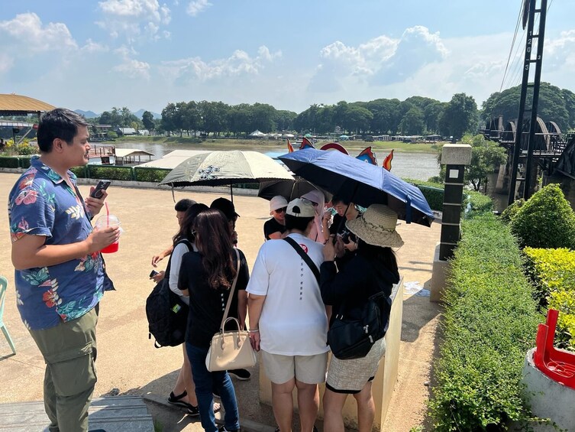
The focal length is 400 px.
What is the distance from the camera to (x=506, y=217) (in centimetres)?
792

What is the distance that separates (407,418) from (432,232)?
7.65 m

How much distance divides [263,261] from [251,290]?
180mm

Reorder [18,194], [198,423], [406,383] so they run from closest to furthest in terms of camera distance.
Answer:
[18,194] → [198,423] → [406,383]

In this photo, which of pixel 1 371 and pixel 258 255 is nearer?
pixel 258 255

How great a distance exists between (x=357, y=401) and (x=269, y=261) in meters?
1.02

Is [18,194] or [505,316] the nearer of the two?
[18,194]

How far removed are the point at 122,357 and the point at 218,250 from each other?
2393mm

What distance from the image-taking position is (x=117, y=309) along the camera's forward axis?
5.12m

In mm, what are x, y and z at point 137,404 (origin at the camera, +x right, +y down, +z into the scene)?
(-1109, 1392, 2934)

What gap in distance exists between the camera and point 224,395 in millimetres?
2568

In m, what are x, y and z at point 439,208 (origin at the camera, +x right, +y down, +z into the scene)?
(4.92, -0.25, 12.83)

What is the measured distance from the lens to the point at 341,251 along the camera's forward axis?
221 cm

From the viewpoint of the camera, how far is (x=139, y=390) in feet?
11.1

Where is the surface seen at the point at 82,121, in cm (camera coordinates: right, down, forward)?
(-105, -48, 202)

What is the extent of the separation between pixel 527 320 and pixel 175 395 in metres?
2.74

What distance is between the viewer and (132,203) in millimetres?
13852

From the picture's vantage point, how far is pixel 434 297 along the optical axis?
5461mm

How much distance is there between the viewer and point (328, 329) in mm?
2234

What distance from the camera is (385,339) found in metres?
2.61

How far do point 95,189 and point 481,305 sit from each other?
3.02 m

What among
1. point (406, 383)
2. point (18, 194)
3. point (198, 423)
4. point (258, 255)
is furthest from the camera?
point (406, 383)

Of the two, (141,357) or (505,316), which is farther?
(141,357)
